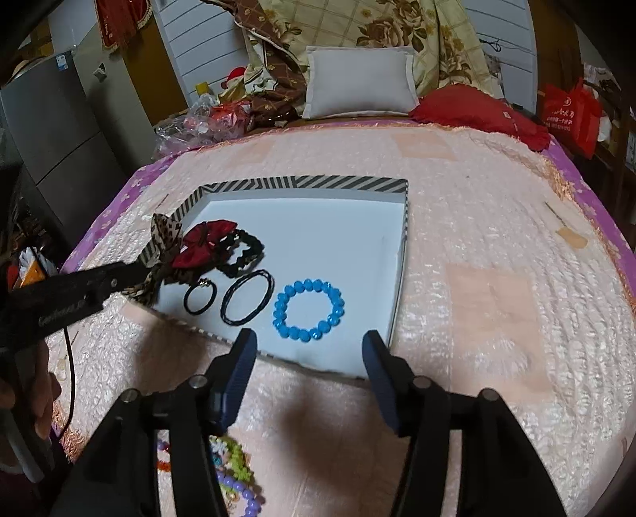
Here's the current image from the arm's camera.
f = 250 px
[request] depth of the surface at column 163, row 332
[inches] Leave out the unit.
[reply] 9.3
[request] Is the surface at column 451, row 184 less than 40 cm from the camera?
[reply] yes
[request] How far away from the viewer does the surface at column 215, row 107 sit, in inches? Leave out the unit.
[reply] 31.1
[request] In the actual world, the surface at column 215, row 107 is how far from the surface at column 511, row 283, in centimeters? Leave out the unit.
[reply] 109.5
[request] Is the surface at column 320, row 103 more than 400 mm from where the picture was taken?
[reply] yes
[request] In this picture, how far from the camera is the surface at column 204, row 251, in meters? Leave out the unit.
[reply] 0.265
